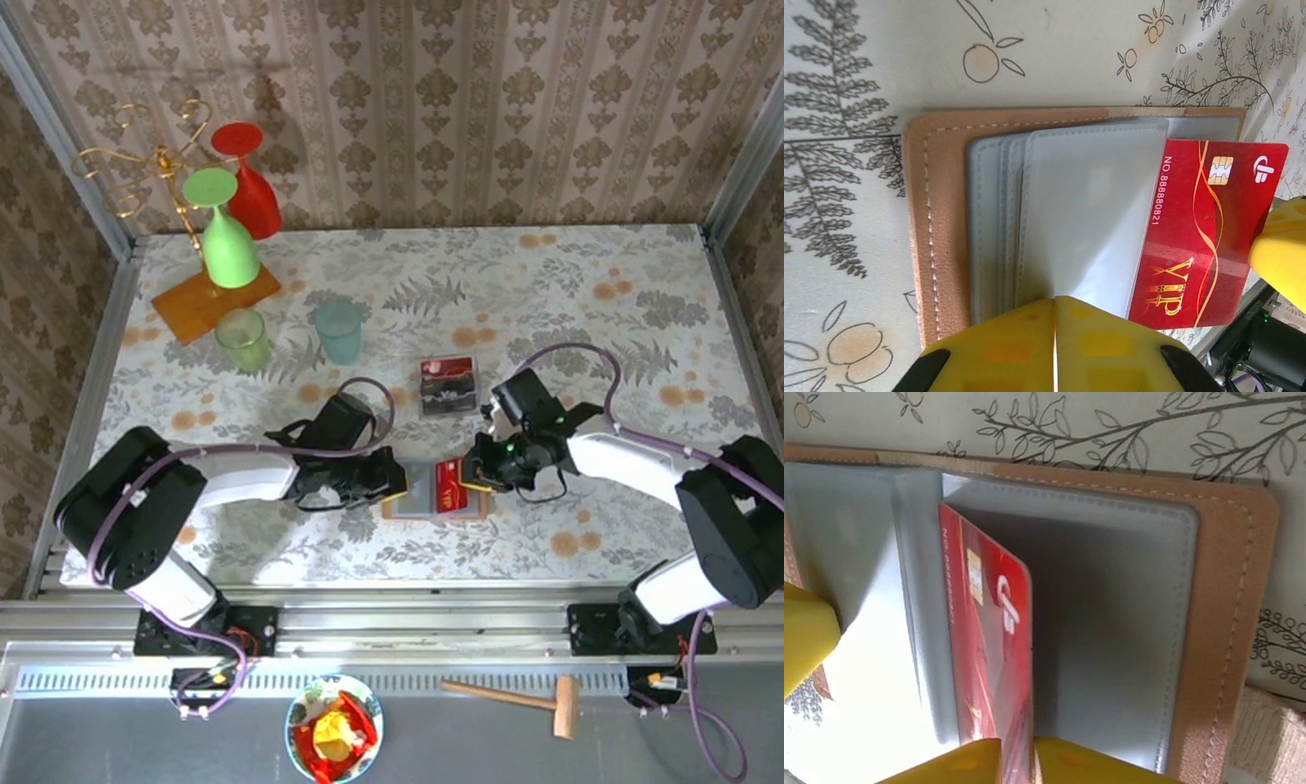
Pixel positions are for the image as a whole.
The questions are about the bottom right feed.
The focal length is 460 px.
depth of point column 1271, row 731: 3.8 in.
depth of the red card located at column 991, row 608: 4.2 in.
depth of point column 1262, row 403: 3.1 in.
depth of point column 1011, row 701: 4.0 in.
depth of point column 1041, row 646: 4.7 in.
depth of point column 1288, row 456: 3.1 in.
